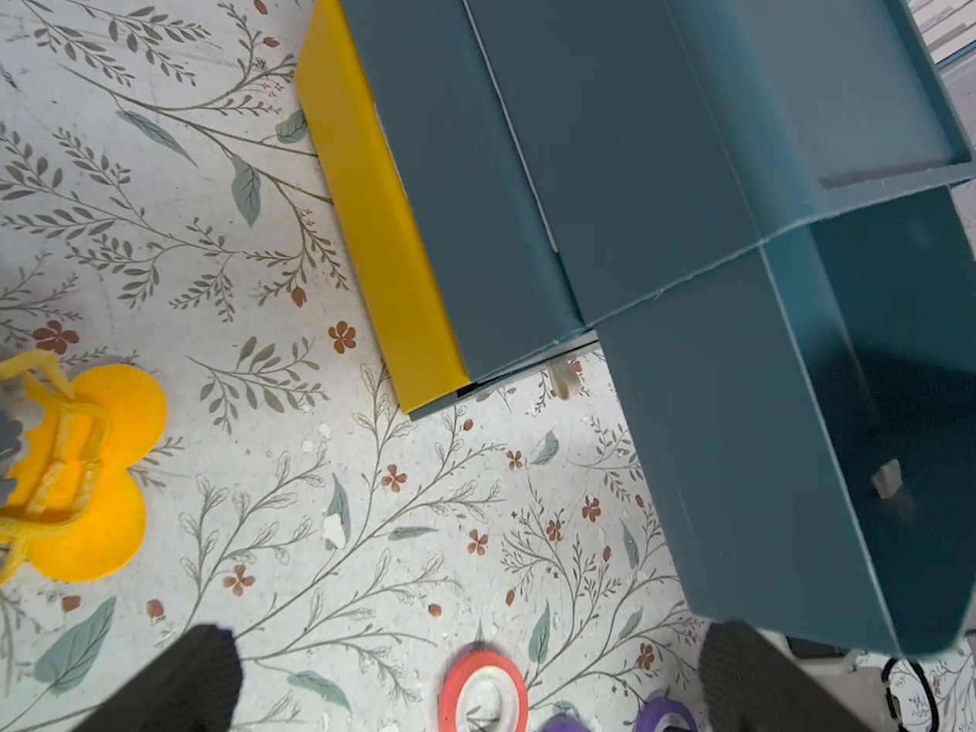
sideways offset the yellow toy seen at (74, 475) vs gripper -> 6.4 inches to the left
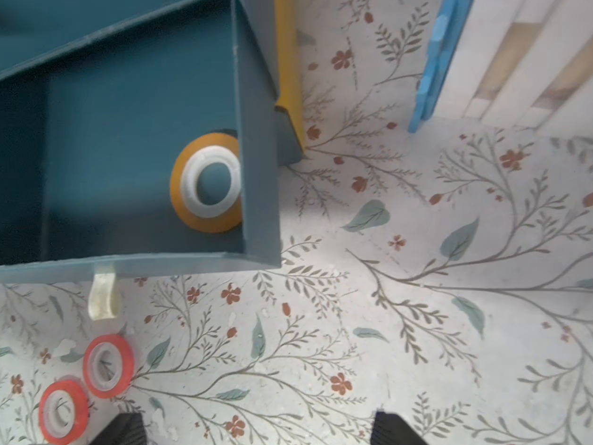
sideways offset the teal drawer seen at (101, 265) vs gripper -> 2.8 inches to the left
